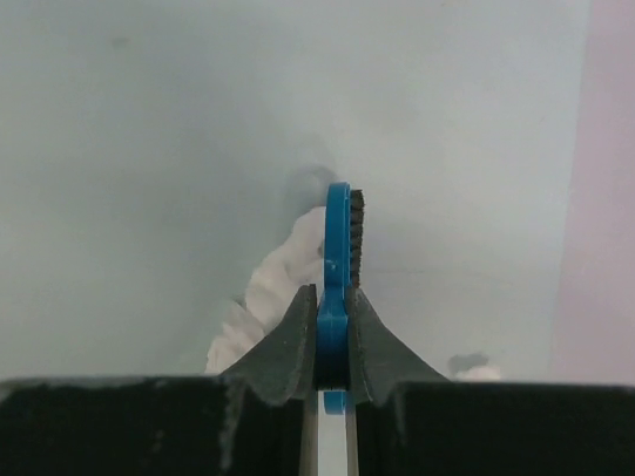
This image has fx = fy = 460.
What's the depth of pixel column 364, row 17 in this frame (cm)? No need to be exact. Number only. 25
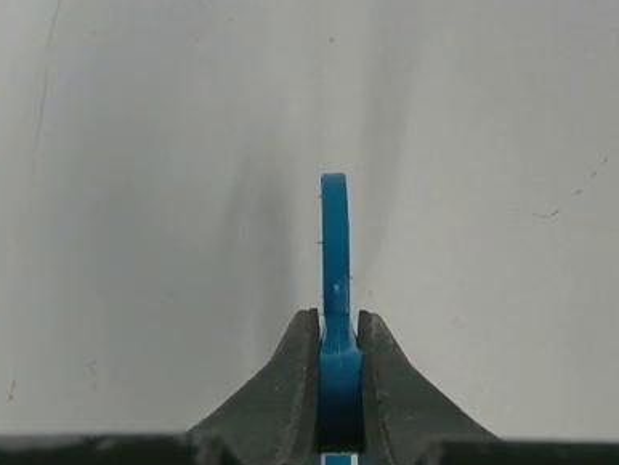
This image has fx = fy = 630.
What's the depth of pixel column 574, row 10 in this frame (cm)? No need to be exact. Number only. 38
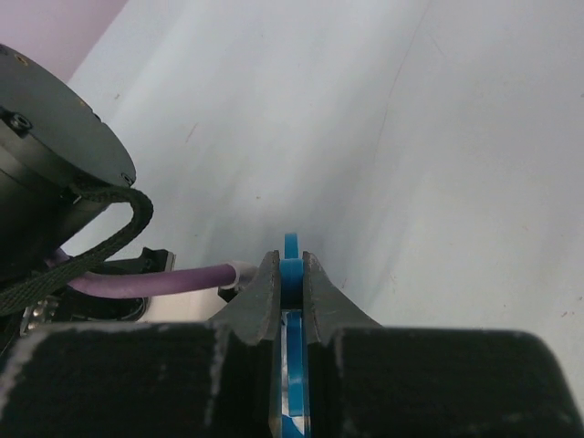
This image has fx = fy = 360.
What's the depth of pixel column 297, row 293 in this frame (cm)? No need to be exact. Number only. 10
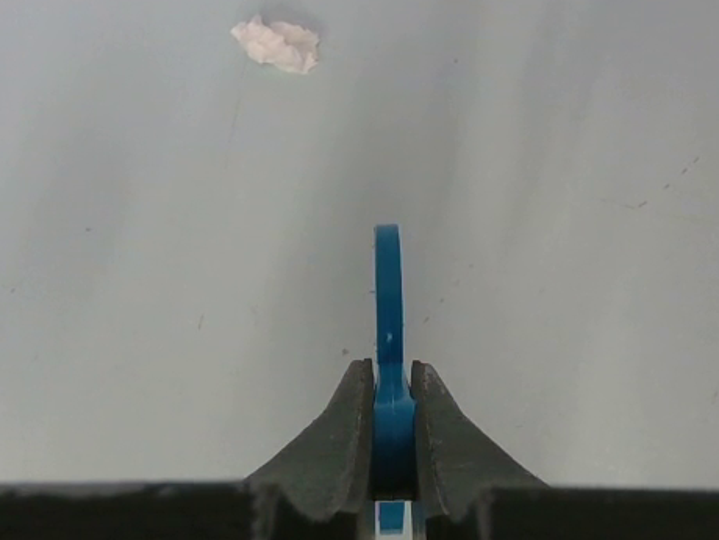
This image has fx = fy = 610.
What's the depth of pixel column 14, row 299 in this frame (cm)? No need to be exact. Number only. 46
